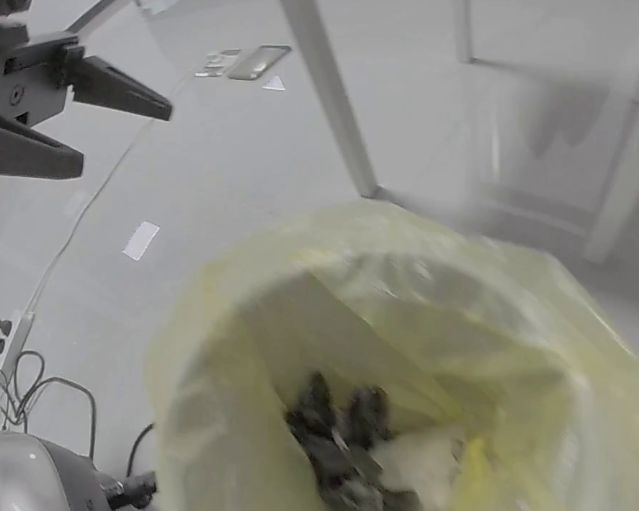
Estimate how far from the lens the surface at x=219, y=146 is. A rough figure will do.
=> Approx. 79 centimetres
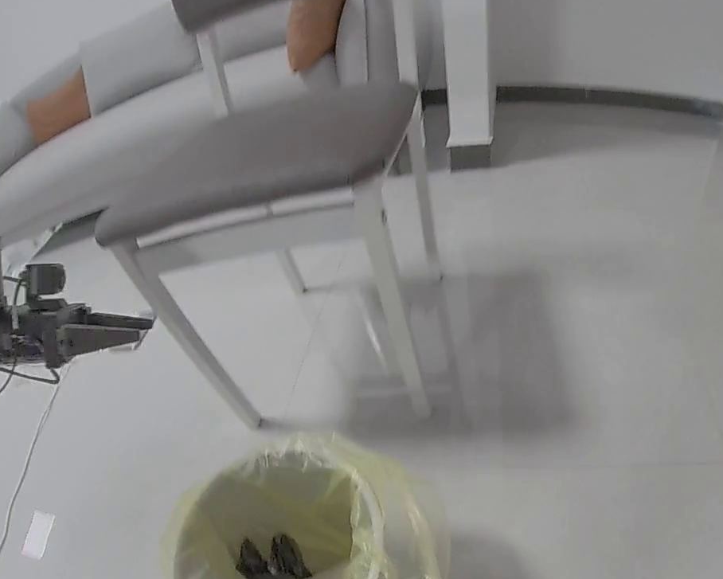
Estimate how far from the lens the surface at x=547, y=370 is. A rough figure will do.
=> Approx. 68 centimetres
